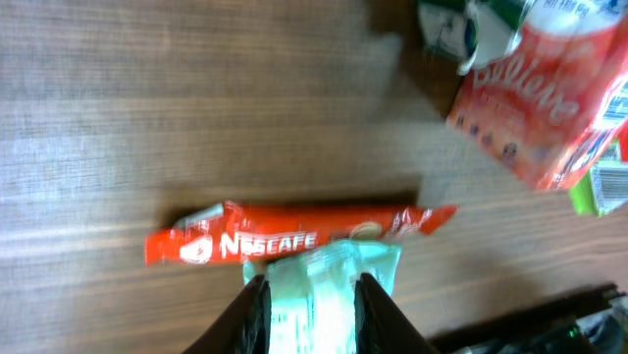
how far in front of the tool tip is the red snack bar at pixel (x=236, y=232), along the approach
4.4 centimetres.
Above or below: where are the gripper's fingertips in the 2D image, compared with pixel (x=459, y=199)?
Below.
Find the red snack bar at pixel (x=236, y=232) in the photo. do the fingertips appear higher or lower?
Lower.
